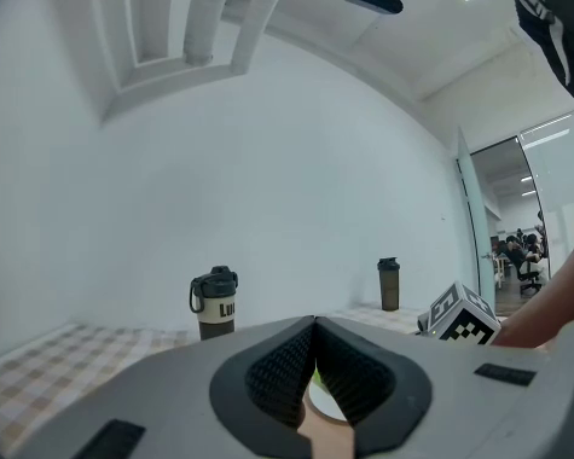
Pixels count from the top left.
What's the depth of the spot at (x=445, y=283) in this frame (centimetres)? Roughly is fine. 124 centimetres
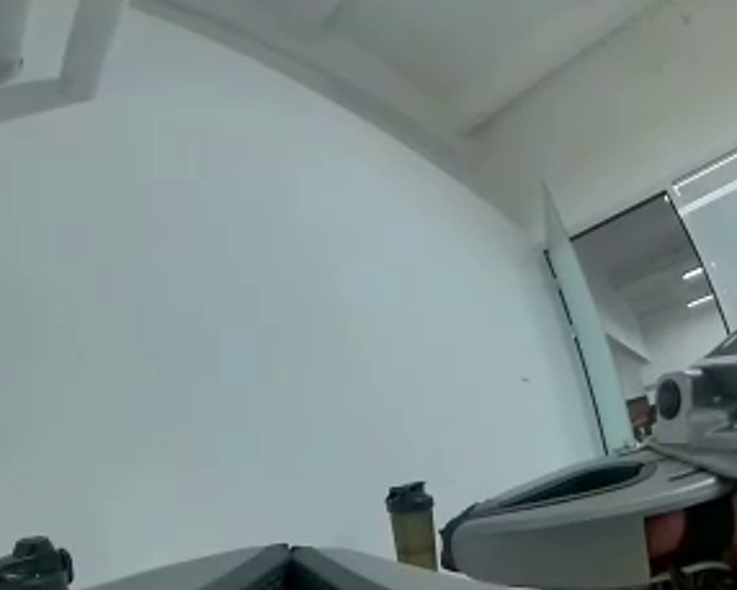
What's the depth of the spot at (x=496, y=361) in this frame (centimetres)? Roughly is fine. 162 centimetres
